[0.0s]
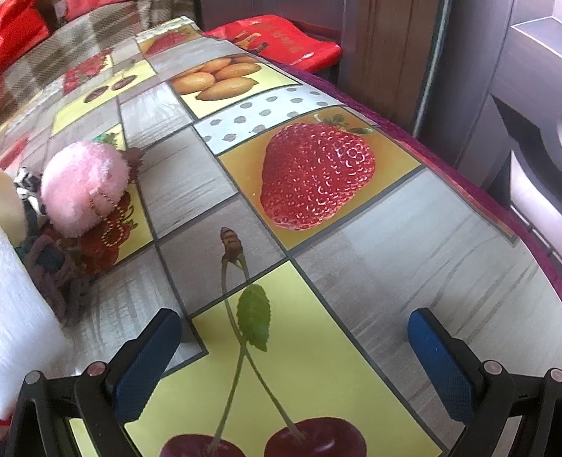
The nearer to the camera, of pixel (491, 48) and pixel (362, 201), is pixel (362, 201).
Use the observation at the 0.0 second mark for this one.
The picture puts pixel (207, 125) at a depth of 0.186 m.
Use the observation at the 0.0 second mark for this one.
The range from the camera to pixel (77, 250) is 0.138 m.
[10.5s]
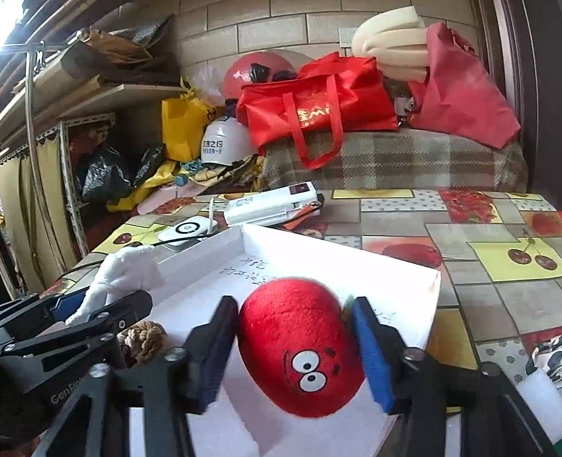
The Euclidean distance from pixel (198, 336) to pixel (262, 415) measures 0.104 m.
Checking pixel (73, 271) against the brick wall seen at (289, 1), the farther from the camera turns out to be the brick wall seen at (289, 1).
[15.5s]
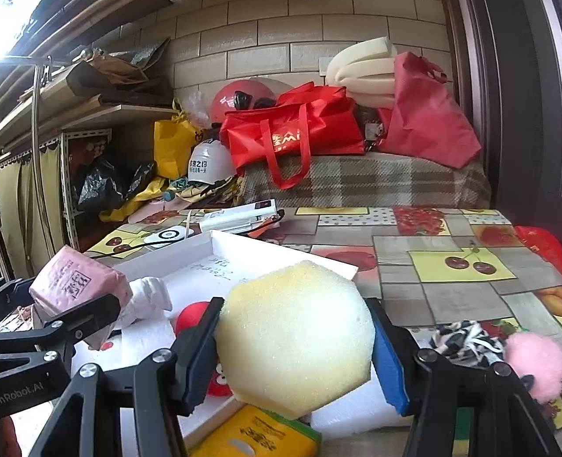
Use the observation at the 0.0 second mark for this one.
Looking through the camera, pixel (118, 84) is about 0.276 m away.
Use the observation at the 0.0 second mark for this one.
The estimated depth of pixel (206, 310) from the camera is 0.115 m.
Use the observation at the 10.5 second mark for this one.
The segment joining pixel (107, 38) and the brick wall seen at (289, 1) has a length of 0.672 m.
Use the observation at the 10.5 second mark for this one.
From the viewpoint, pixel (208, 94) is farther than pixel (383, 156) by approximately 0.201 m.
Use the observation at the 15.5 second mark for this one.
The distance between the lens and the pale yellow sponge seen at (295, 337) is 0.092 m.
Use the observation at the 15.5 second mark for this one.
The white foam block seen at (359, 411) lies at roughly 0.131 m from the camera.
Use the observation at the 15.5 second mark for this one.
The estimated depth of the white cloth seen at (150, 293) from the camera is 0.241 m.
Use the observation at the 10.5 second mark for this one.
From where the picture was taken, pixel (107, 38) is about 0.570 m away.
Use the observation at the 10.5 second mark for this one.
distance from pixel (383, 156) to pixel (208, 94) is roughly 0.607 m
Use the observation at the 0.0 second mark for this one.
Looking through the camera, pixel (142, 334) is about 0.084 m away.
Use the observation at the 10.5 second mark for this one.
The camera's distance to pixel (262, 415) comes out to 0.146 m.
